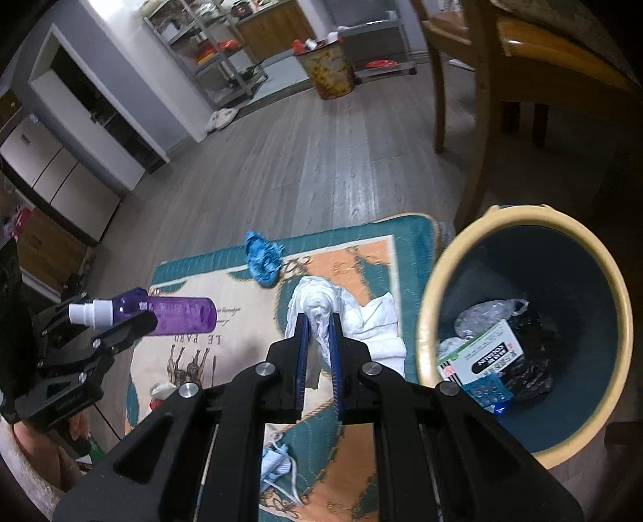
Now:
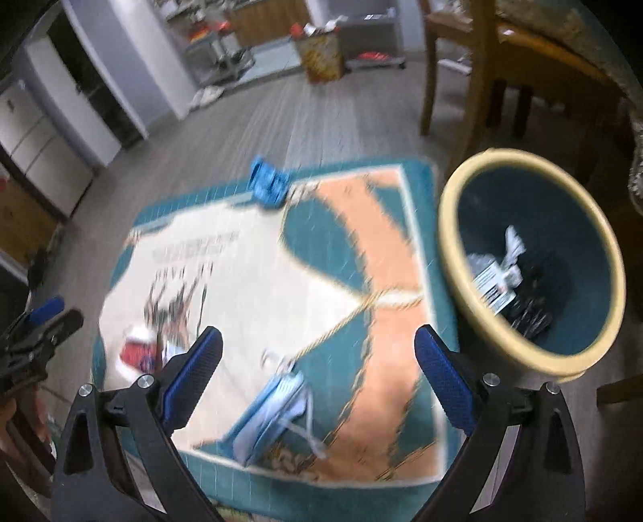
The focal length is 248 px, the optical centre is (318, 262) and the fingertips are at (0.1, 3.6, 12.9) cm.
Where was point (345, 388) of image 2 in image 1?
[322, 458]
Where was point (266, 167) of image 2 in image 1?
[258, 241]
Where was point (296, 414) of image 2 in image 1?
[282, 473]
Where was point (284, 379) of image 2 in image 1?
[270, 451]
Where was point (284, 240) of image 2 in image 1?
[277, 320]
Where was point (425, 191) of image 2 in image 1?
[419, 263]
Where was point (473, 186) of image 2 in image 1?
[468, 259]
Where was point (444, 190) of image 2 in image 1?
[431, 276]
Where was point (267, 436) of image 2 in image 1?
[259, 486]
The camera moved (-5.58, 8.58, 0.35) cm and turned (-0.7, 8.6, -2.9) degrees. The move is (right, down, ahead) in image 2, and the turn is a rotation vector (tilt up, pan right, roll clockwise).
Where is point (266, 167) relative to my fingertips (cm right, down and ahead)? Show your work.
Same point in image 1: (258, 241)
Lens distortion: too large to triangulate
Estimated depth: about 29.8 cm
Right of the camera: about -6.8 cm
Down from the camera: about -12.3 cm
Offset = (right, down, depth) - fingertips = (-6.8, -12.3, 29.8) - (0.1, 3.6, 12.9) = (-6.9, -15.9, 16.9) cm
If I closed now, would that point be between the fingertips? no
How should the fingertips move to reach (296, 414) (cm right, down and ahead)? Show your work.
Same point in image 1: (282, 473)
Lens distortion: too large to triangulate
Estimated depth: about 16.9 cm
Right of the camera: about -1.8 cm
Down from the camera: about 12.0 cm
Offset = (right, down, depth) - fingertips = (-1.8, 12.0, 16.9) - (0.1, 3.6, 12.9) = (-1.9, 8.4, 4.0) cm
If I closed now, would that point be between the fingertips? no
